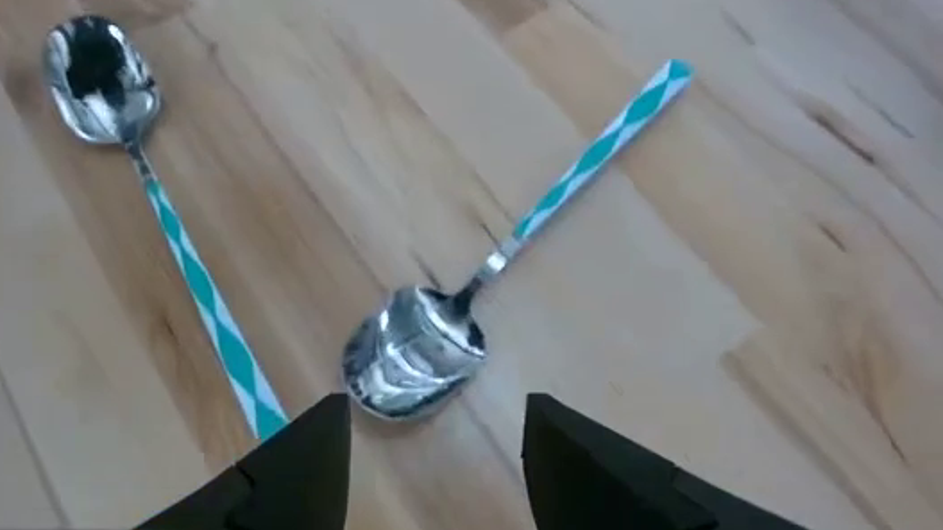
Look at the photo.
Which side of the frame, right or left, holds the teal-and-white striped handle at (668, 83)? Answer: right
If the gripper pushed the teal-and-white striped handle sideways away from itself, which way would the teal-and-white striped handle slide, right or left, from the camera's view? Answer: right
